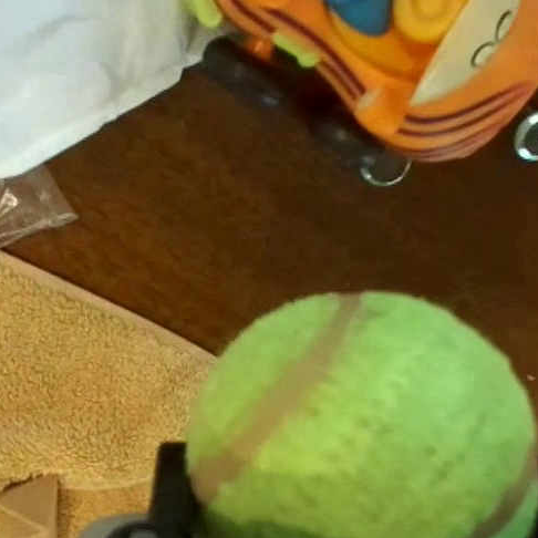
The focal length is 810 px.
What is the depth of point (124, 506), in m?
0.361
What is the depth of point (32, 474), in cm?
33.7
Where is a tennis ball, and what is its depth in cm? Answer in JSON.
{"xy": [364, 469], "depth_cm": 12.1}
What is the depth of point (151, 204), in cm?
29.5
